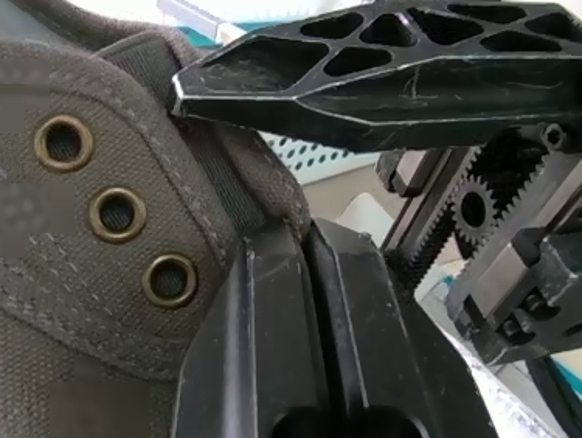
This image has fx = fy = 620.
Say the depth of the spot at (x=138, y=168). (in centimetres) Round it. 9
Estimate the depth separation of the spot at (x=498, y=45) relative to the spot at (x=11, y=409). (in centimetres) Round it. 2
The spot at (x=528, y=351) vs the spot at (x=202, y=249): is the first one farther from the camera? yes
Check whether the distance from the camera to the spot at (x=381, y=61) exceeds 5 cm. yes
